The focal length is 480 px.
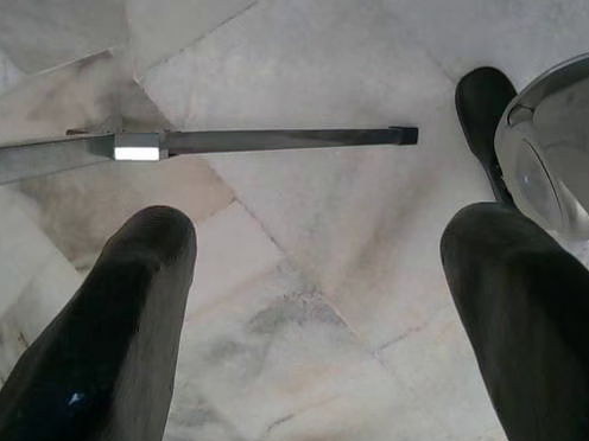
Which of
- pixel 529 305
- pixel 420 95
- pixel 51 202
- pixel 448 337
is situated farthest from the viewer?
pixel 51 202

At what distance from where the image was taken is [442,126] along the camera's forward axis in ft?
1.928

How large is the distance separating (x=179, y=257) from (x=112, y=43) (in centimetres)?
66.7

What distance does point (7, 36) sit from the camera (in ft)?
2.278

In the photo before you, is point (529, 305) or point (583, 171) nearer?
point (529, 305)

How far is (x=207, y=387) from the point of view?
29.60 inches

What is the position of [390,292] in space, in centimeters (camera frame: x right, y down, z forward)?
(13.0, 9.8, 65.0)

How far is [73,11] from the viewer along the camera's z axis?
659 mm

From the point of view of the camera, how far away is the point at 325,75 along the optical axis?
603mm

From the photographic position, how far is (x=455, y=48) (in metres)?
0.565

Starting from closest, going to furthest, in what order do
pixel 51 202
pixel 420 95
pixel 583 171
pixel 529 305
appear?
1. pixel 529 305
2. pixel 583 171
3. pixel 420 95
4. pixel 51 202

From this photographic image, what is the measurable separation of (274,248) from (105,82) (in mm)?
344

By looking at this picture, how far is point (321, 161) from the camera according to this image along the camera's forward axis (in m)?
0.630

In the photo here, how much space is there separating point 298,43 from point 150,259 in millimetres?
575

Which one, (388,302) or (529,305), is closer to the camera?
(529,305)

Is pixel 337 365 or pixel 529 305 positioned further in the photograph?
pixel 337 365

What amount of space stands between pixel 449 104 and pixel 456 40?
76 mm

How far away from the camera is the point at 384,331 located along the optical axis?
664mm

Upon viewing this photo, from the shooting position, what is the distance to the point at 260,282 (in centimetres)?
68.9

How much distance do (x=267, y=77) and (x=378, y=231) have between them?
252 mm

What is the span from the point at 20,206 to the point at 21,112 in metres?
0.156

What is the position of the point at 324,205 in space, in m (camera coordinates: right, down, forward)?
(0.041, -0.021, 0.642)

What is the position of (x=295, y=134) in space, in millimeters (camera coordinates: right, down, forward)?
(1, -86, 470)
